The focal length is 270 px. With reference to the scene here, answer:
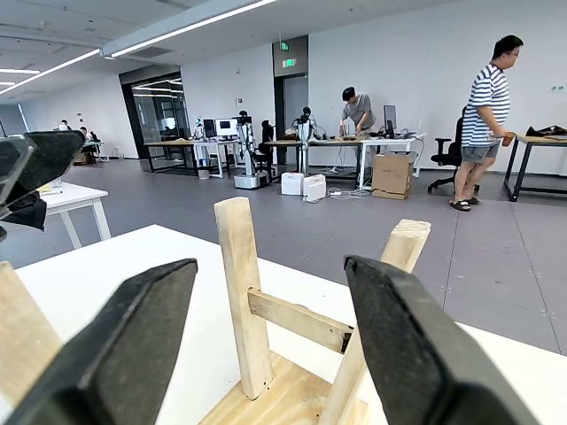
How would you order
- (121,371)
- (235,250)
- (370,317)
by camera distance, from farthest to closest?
(235,250), (370,317), (121,371)

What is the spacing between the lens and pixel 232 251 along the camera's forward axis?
0.221 m

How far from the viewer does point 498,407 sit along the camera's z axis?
0.149ft

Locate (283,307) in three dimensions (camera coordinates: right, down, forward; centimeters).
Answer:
(0.3, 6.0, 21.5)

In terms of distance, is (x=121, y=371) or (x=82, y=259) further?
(x=82, y=259)

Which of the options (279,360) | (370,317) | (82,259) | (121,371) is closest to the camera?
(121,371)

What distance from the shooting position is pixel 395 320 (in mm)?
66

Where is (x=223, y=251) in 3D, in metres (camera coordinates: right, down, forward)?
(-0.048, 0.015, 0.226)

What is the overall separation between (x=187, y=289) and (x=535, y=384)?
0.384 metres

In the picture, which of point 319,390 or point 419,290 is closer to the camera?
point 419,290

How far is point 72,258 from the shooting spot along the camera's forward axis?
626mm

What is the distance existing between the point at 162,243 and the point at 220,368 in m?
0.433

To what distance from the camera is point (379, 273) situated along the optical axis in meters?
0.076

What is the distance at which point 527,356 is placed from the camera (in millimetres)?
310

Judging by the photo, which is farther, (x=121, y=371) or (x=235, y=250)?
(x=235, y=250)

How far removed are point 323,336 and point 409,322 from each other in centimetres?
14.7

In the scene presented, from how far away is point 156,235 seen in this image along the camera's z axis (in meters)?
0.707

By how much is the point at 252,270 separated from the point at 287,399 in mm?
136

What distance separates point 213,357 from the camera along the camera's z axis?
337mm

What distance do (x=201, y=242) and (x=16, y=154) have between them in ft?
1.645

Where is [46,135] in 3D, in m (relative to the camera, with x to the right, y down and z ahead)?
(-0.144, -0.060, 0.165)

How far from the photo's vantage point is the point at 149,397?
0.067 metres

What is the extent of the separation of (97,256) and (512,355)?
0.770 m
